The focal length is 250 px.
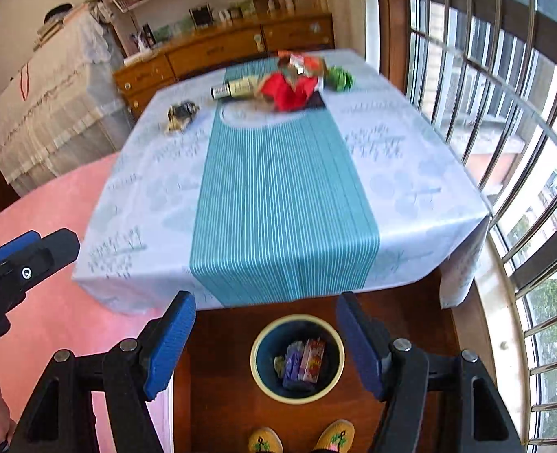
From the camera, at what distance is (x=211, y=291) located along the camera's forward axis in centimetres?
33.6

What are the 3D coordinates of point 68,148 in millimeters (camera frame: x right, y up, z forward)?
(-1442, 539, 1214)

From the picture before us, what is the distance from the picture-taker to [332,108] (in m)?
0.438

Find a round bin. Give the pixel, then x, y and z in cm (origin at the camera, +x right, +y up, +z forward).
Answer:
(259, 377), at (-4.6, -38.6, 56.0)

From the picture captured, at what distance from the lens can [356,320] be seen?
0.089 m

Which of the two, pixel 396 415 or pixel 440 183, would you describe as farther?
pixel 440 183

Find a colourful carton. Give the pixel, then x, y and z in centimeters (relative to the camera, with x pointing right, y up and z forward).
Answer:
[312, 360], at (10.7, -41.3, 69.1)

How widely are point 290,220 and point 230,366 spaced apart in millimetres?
726

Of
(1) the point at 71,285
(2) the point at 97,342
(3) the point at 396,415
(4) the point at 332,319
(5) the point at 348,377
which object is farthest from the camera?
(4) the point at 332,319

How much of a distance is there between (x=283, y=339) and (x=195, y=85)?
82.5 centimetres

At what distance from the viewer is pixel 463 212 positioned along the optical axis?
27.0 cm

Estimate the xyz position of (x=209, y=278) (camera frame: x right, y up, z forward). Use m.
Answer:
(-0.087, -0.067, 0.306)

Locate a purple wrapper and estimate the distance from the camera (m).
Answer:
(293,367), 0.699 m

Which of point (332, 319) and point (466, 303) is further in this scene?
point (332, 319)

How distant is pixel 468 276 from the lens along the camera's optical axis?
342 millimetres

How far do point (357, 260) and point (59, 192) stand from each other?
112.5 cm

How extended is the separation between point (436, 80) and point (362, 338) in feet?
3.908

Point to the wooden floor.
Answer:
(216, 377)

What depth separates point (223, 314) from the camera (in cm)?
90.8

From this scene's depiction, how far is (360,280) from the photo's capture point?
0.345 metres

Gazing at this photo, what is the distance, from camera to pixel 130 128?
52.80 inches
